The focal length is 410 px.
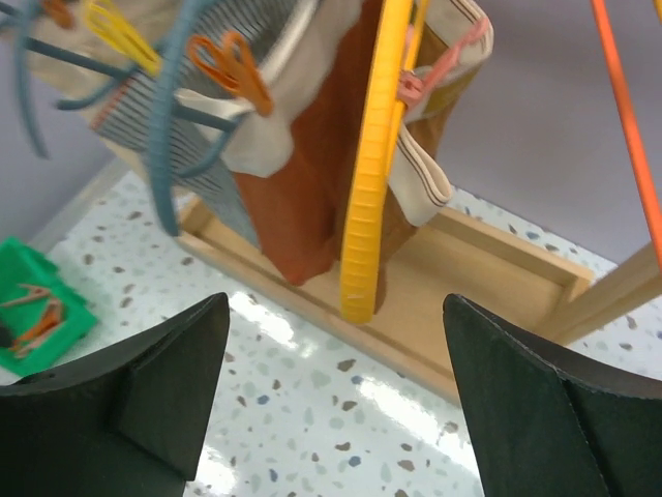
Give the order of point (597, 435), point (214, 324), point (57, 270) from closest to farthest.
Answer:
point (597, 435) → point (214, 324) → point (57, 270)

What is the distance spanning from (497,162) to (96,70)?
1.639ft

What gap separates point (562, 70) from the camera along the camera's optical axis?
41.9cm

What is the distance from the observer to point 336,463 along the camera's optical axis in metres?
0.521

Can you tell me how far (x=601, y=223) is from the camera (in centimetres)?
55.6

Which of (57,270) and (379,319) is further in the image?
(57,270)

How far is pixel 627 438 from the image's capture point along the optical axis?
0.183 feet

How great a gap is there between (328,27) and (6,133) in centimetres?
59.3

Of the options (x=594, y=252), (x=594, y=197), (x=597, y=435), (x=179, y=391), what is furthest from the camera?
(x=594, y=252)

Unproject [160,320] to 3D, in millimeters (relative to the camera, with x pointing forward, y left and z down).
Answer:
(618, 272, 100)

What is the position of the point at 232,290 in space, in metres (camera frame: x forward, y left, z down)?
(0.629, 0.165, 0.055)

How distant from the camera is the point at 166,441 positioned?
96mm

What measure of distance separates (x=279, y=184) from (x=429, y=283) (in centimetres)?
35.4

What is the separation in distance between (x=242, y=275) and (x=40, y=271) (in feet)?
0.958

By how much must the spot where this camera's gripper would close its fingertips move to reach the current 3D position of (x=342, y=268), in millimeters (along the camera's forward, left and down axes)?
(19, -3, -12)

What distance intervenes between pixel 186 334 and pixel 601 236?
2.057 ft

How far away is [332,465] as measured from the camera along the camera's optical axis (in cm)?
52.0

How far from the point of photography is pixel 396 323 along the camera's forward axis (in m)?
0.582

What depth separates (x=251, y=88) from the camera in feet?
0.770

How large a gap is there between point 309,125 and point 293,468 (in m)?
0.427

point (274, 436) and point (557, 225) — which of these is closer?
point (274, 436)

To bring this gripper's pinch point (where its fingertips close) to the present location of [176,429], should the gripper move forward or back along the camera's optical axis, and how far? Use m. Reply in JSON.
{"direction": "back", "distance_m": 0.048}

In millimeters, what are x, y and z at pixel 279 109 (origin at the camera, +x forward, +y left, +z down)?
(271, 40, -97)

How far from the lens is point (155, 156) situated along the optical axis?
0.189 meters

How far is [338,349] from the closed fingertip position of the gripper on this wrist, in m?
0.446

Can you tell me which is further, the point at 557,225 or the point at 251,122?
the point at 557,225

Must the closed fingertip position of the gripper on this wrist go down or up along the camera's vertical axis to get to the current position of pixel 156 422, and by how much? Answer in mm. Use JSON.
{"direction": "down", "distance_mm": 20}
